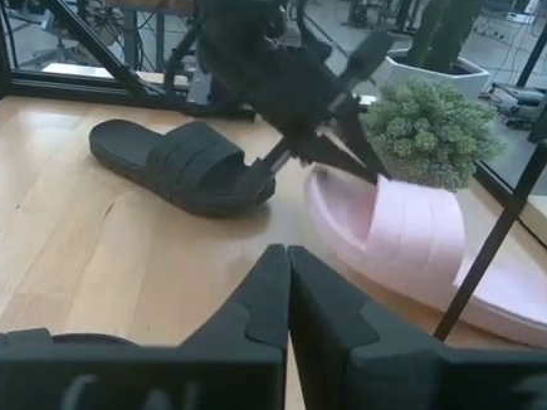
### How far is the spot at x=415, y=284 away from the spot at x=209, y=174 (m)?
about 0.220 metres

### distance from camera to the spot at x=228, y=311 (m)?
about 0.069 metres

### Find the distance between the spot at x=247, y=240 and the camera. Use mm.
about 406 millimetres

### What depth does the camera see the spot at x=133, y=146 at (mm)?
about 468 millimetres

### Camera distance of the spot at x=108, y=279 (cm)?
about 33.3 centimetres

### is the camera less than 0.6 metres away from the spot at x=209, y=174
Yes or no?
yes

